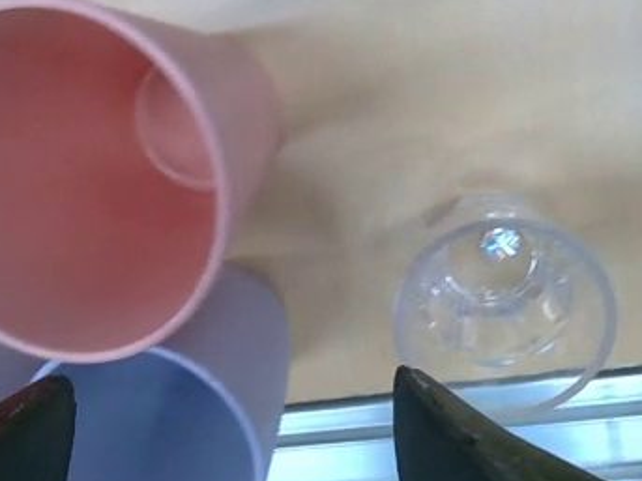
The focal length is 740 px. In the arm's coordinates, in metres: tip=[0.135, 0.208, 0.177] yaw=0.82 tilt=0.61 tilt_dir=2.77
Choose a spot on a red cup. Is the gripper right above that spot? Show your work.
Red cup: pixel (87, 146)
Where the gripper would land: (344, 229)
Gap right in the picture ≈ -0.081 m
Gap up in the picture ≈ 0.037 m
Picture right, in the arm's axes = (cos(yaw), sin(yaw)) = (cos(0.82), sin(0.82)) = (0.682, 0.731)
Picture up, in the arm's axes = (-sin(yaw), cos(yaw)) = (-0.731, 0.682)
Move = gap right * picture right + gap up * picture up = -0.081 * (0.682, 0.731) + 0.037 * (-0.731, 0.682) = (-0.082, -0.034) m
Target = tip + move = (0.135, 0.208) + (-0.082, -0.034) = (0.053, 0.174) m
Distance to move = sqrt((-0.082)^2 + (-0.034)^2) = 0.089 m
Lined up (within 0.02 m)? 0.089 >= 0.02, so no
